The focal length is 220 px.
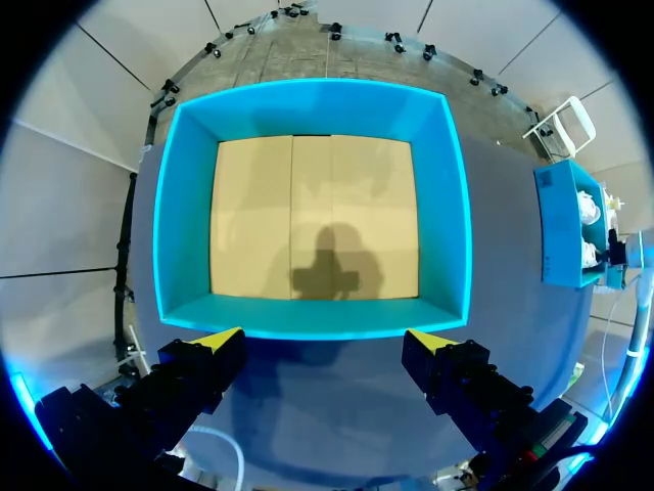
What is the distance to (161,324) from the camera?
0.341 metres

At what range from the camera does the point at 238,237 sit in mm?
338

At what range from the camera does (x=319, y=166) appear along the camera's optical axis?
0.337 m

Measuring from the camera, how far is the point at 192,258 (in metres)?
0.284

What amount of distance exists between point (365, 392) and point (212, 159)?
0.514 meters

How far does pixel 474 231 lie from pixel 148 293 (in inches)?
26.64

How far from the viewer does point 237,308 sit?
271 millimetres

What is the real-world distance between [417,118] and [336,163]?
15.3 cm

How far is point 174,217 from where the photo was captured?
0.235 m

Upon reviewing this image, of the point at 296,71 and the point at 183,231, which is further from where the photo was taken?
the point at 296,71

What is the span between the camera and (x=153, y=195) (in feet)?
1.113

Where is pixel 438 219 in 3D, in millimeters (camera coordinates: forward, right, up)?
(270, 158, 44)

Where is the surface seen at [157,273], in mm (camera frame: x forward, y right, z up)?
(201, -200, -27)

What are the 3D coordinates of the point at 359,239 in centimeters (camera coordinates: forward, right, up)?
(33.8, 5.4, 1.7)

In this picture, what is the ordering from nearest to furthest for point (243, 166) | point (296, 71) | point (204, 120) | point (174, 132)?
point (174, 132) < point (204, 120) < point (243, 166) < point (296, 71)

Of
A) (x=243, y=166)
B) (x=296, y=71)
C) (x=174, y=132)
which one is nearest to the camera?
(x=174, y=132)

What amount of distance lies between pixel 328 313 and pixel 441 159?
0.255 meters

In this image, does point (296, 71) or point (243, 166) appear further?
point (296, 71)

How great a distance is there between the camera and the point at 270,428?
342mm

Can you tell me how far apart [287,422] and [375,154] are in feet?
1.803

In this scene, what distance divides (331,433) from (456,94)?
2076 millimetres

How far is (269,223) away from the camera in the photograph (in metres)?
0.338

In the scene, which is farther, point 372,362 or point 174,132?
point 372,362
